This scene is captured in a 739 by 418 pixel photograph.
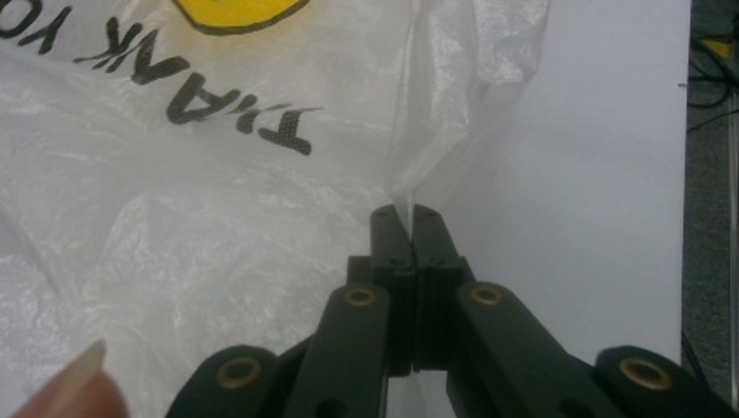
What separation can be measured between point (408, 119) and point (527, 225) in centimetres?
6.6

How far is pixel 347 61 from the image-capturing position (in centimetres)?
17.7

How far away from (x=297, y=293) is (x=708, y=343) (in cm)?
100.9

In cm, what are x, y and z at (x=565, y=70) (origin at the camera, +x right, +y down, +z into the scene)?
(9.4, -6.6, 18.0)

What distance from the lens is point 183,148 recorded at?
0.168 metres

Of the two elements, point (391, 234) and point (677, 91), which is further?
point (677, 91)

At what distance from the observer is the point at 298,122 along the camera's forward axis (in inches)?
6.62

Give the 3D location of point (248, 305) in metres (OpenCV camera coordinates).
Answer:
(-0.041, 0.033, 0.130)

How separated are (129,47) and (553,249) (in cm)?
21.8

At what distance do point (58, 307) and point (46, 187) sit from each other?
6.0 cm

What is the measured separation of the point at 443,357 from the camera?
7.7cm

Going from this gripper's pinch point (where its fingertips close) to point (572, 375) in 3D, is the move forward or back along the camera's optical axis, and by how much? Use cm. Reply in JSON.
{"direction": "back", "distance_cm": 6.1}

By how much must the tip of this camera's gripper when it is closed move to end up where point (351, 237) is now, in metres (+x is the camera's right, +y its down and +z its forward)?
(-0.016, 0.004, 0.032)

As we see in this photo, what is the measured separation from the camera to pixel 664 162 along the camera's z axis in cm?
16.1

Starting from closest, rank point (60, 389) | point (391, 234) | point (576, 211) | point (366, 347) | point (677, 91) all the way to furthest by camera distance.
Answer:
point (366, 347) → point (391, 234) → point (60, 389) → point (576, 211) → point (677, 91)

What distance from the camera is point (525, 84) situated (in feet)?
0.580

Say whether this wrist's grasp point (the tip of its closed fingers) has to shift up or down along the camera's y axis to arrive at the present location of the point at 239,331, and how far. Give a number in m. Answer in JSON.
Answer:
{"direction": "down", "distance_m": 0.034}

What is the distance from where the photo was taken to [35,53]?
0.191 meters

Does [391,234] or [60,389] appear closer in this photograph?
[391,234]

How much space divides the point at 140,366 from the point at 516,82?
188 millimetres

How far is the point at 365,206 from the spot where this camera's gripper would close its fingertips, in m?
0.040

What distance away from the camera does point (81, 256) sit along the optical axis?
149mm

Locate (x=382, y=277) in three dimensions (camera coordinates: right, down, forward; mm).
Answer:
(3, 14, 79)

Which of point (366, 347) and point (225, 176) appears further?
point (225, 176)

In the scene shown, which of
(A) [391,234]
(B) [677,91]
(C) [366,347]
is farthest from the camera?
(B) [677,91]

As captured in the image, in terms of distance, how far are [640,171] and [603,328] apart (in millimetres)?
70

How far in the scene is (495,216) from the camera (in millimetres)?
153
